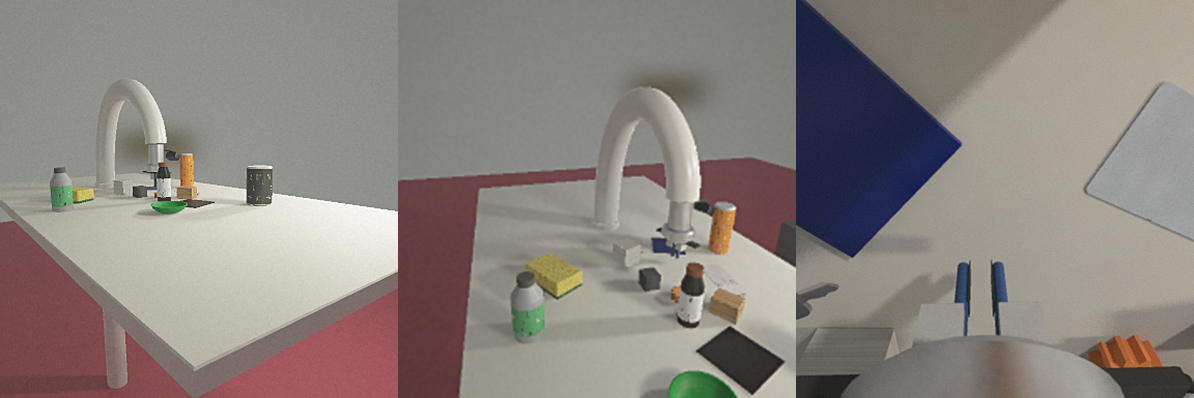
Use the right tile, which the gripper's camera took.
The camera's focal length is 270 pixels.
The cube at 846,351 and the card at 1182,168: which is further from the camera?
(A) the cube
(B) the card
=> A
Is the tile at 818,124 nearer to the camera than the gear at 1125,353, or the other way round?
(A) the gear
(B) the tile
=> B
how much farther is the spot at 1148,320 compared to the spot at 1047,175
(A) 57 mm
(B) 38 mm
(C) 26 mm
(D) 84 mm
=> A
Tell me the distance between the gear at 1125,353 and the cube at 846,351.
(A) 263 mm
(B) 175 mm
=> B
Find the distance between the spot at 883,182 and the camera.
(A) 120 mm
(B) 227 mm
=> A
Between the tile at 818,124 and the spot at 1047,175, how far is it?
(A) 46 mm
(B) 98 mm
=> B
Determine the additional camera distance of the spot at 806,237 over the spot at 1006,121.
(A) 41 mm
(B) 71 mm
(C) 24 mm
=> C
